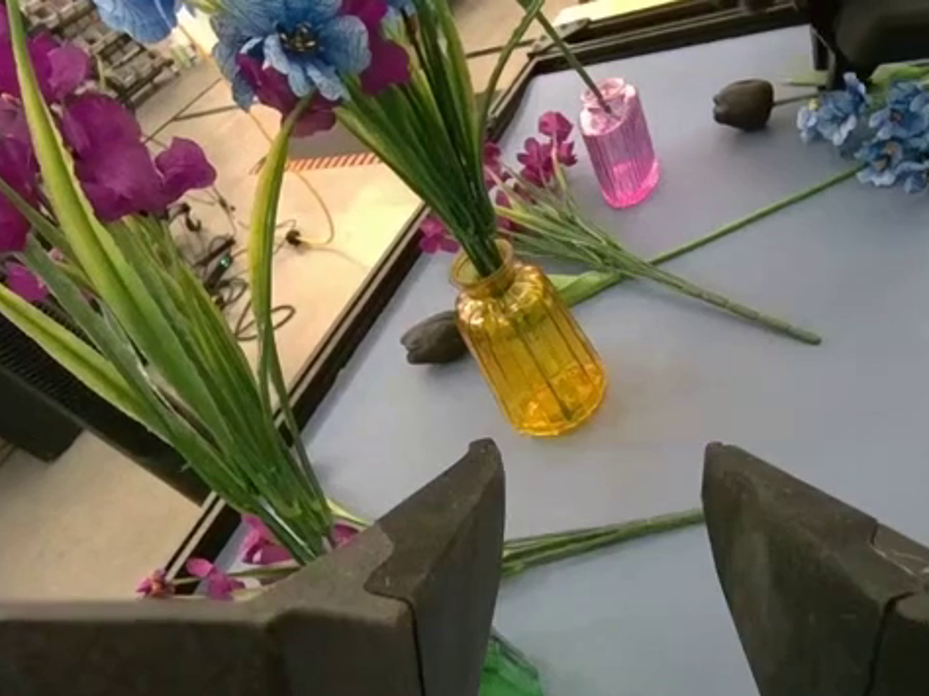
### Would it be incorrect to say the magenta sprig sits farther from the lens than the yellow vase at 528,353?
No.

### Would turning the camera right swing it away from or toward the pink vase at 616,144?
Toward.

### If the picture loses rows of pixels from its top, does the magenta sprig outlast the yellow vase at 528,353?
No.

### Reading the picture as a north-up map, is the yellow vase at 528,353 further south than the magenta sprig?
Yes.

